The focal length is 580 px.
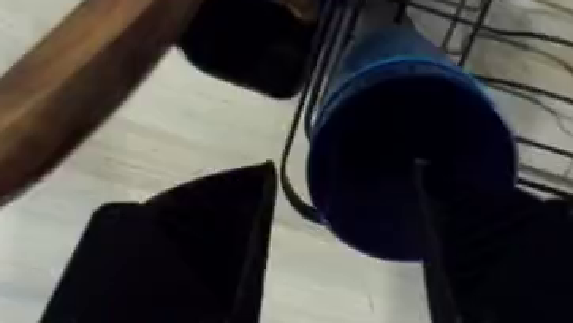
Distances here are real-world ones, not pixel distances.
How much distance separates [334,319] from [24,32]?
0.275 metres

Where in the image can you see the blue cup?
(409, 144)

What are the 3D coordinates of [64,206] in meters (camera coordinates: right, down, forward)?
(-0.143, 0.029, 0.391)

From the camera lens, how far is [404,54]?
21.6 cm

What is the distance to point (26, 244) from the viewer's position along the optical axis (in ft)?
1.331

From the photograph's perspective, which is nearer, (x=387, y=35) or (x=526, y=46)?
(x=387, y=35)

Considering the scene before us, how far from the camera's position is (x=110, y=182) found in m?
0.381

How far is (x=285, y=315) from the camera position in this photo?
42.4 centimetres

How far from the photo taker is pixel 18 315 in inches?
17.13

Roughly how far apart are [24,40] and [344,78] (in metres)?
0.207

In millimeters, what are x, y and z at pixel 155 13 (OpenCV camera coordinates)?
(-25, -29, 113)

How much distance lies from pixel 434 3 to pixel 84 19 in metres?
0.224

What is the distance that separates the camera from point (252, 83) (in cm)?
20.7

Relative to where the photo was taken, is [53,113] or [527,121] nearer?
[53,113]

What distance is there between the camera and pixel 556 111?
0.340 metres

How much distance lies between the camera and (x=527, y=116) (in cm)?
34.2

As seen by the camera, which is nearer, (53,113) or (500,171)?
(53,113)

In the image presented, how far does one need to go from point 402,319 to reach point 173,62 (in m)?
0.242
